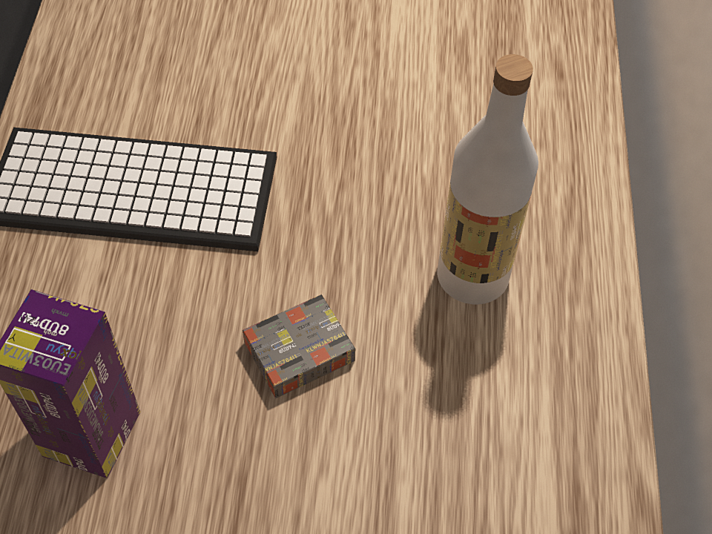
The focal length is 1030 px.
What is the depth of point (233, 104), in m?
1.21
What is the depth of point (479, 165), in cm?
89.9
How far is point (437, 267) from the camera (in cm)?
107.6
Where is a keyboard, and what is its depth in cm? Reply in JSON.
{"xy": [135, 188], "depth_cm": 111.7}
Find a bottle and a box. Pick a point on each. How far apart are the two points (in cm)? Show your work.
Bottle: at (489, 192), depth ≈ 90.8 cm
Box: at (299, 345), depth ≈ 100.1 cm
Difference in the image plane ≈ 22.4 cm
Depth difference = 100.1 − 90.8 = 9.3 cm
Total distance = √(difference in the image plane² + depth difference²) = √(22.4² + 9.3²) = 24.3 cm
